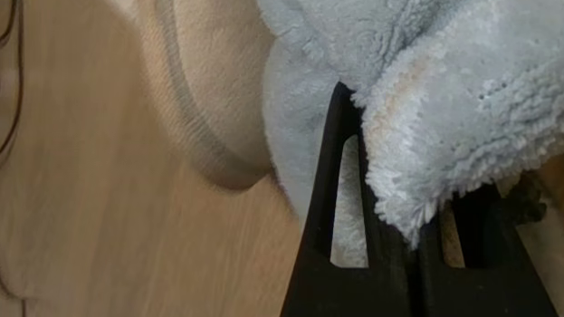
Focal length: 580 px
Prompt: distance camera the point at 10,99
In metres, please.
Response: 0.949 metres

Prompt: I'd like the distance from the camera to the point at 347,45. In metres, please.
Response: 0.102 metres

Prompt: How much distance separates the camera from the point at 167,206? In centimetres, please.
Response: 57.0 centimetres

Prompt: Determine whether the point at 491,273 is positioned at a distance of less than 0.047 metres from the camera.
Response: No

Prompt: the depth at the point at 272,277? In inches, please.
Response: 17.9 inches

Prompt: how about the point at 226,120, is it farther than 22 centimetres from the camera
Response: Yes

